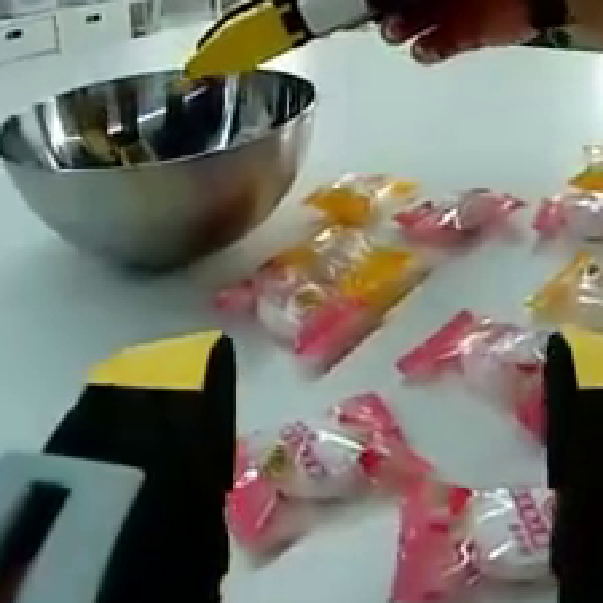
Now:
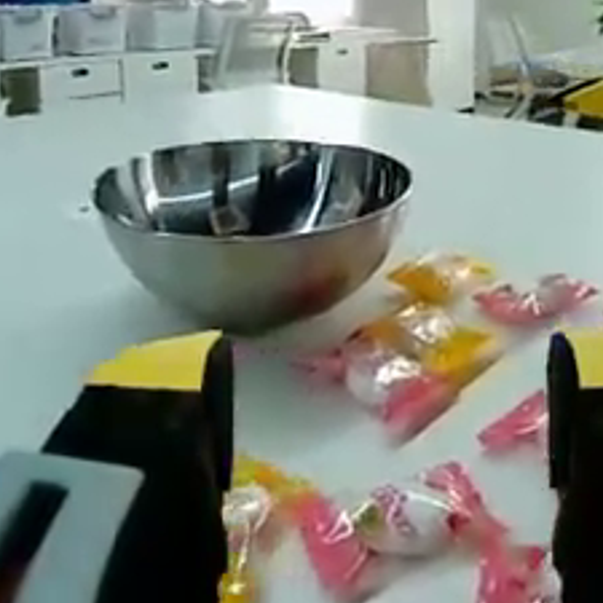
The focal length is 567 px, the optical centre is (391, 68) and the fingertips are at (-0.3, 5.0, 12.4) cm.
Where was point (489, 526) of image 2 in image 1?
[409, 464]
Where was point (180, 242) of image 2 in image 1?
[87, 177]
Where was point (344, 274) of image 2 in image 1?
[252, 197]
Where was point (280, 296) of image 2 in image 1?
[188, 225]
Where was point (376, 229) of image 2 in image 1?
[279, 145]
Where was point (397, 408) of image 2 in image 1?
[312, 339]
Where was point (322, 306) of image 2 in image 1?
[234, 235]
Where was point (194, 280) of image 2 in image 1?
[104, 216]
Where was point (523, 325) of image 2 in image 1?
[447, 244]
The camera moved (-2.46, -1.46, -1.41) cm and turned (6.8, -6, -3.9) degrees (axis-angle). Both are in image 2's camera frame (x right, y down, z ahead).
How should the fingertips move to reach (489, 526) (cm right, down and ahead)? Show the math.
Match in image 1: (409, 464)
Lens distortion: too large to triangulate
Estimated depth: about 15.5 cm
Right of the camera: about 3.6 cm
Down from the camera: about 16.8 cm
From the fingertips = (right, down, depth) - fingertips = (3.6, 16.8, 15.5) - (-0.3, 5.0, 12.4) = (3.9, 11.8, 3.1) cm
Between the fingers? no
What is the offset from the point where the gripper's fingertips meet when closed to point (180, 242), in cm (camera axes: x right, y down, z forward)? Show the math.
Match in image 1: (87, 177)
Lens distortion: too large to triangulate
Estimated depth: about 24.4 cm
Right of the camera: about -9.9 cm
Down from the camera: about 8.1 cm
From the fingertips = (right, down, depth) - fingertips = (-9.9, 8.1, 24.4) - (-0.3, 5.0, 12.4) = (-9.6, 3.1, 12.0) cm
Between the fingers? no
